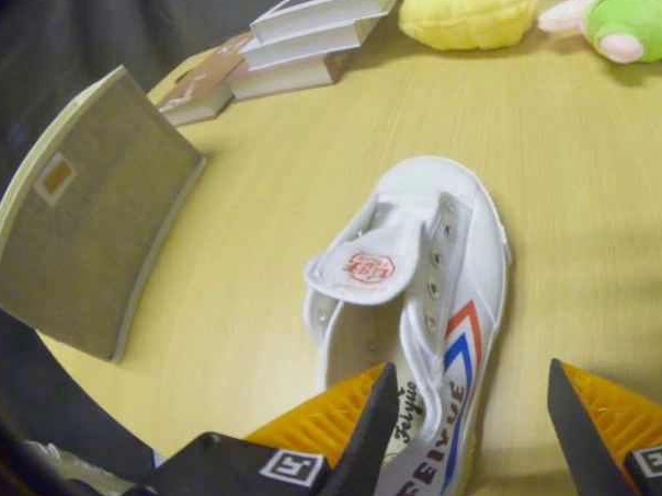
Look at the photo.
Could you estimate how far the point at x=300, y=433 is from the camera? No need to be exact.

Roughly 0.10 metres.

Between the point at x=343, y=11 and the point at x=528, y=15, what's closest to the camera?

That would be the point at x=528, y=15.

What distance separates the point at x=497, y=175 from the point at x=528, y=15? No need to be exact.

Roughly 0.24 metres in a straight line.

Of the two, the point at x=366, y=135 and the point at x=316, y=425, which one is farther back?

The point at x=366, y=135 is the farther one.

